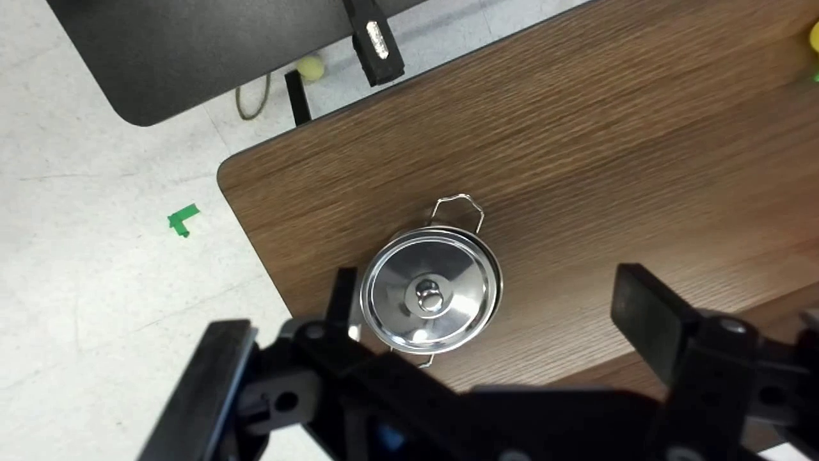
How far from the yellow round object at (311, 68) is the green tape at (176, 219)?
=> Roughly 46.8 cm.
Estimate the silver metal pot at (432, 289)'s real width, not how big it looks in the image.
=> Roughly 10.6 cm.
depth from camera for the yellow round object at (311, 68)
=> Roughly 98.8 cm.
